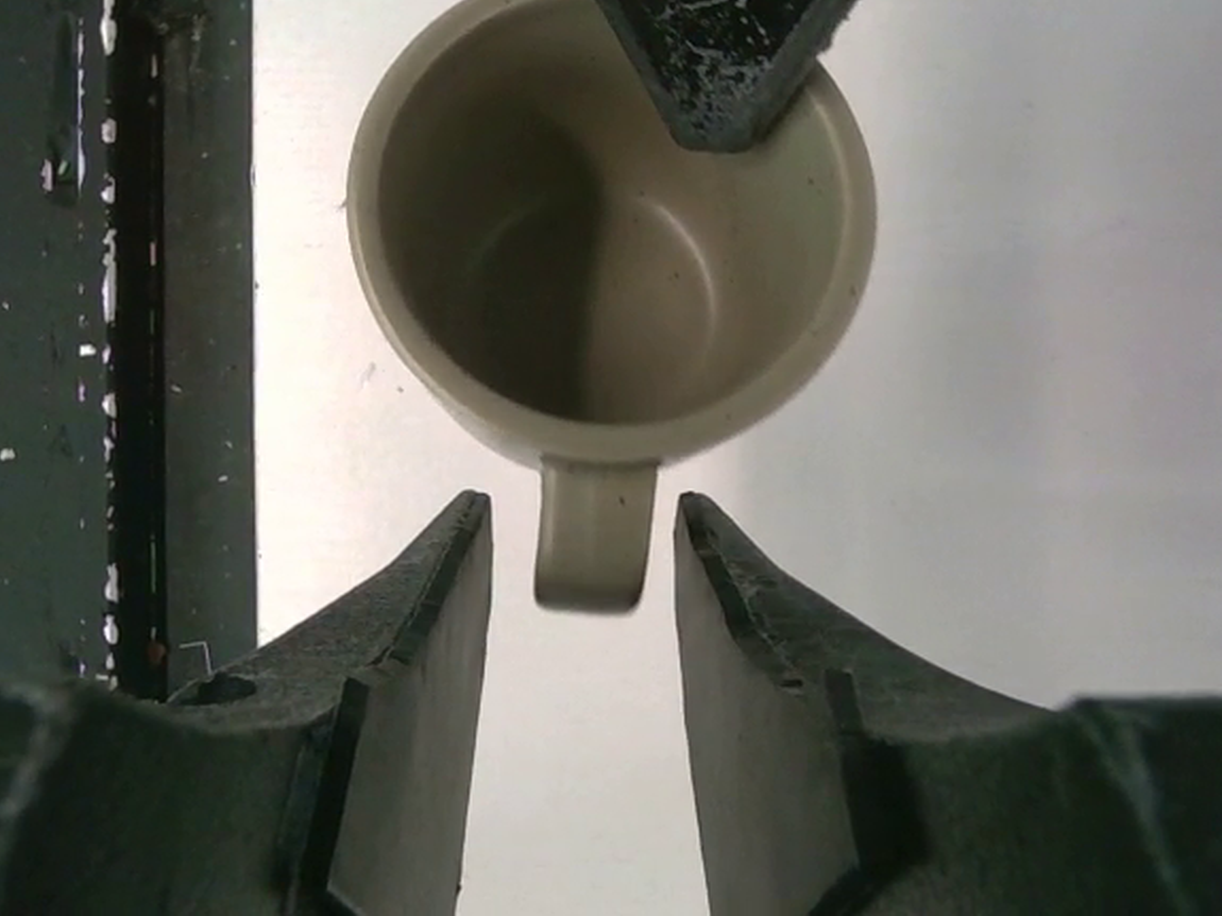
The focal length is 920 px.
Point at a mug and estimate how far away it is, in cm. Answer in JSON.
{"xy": [615, 279], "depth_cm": 15.1}
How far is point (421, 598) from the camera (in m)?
0.097
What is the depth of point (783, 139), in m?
0.125
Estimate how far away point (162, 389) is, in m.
0.272
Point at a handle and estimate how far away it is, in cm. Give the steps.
Position in the image: (596, 496)
Edges: (589, 611), (599, 465)
Size in pixels = sqrt((599 - 589)^2 + (611 - 465)^2) = 146 px
True size ≈ 1.8 cm
Depth = focal length * true size / size in pixels = 920 * 1.8 / 146 = 11.3 cm
